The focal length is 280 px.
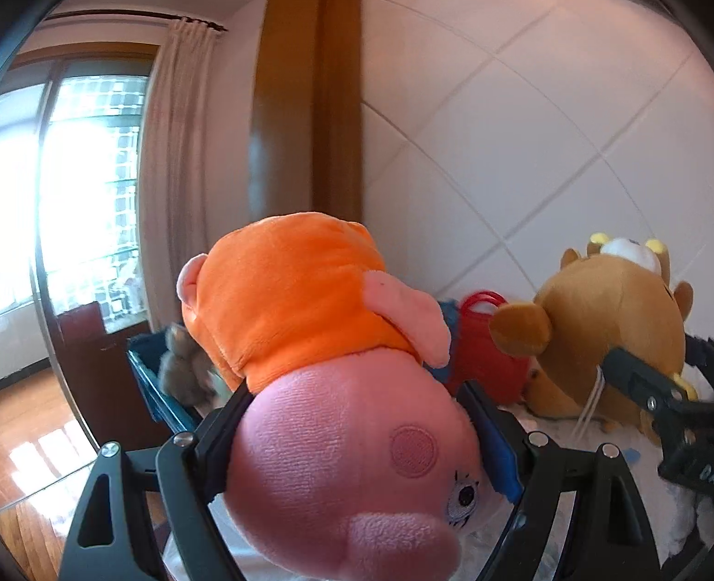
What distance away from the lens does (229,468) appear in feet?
0.219

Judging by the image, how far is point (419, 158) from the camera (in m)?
0.760

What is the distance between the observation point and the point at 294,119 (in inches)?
29.85

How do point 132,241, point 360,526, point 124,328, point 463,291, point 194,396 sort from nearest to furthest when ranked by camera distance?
point 360,526 → point 194,396 → point 463,291 → point 124,328 → point 132,241

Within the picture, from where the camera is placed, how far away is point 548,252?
2.085ft

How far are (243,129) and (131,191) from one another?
734mm

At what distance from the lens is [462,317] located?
2.230 ft

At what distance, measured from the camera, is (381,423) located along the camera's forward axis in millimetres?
71

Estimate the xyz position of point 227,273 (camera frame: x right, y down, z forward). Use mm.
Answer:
(-52, -7, 105)

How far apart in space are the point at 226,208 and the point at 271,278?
55.10 inches

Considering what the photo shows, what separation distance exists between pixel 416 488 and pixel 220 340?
0.283 feet

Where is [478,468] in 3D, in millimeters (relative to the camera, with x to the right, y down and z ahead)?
(40, 58, 73)

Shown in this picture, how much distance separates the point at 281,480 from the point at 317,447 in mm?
14

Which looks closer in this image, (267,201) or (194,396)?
(194,396)

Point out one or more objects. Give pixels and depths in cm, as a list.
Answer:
- white tiled wall (543, 153): 57.5 cm
- blue fabric bin (151, 384): 28.5 cm
- orange dress (297, 300): 9.4 cm
- red handbag (488, 356): 62.9 cm
- grey plush (184, 370): 27.4 cm

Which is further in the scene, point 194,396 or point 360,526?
point 194,396

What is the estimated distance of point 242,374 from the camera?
9.4 cm

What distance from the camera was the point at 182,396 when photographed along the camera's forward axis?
0.270 metres
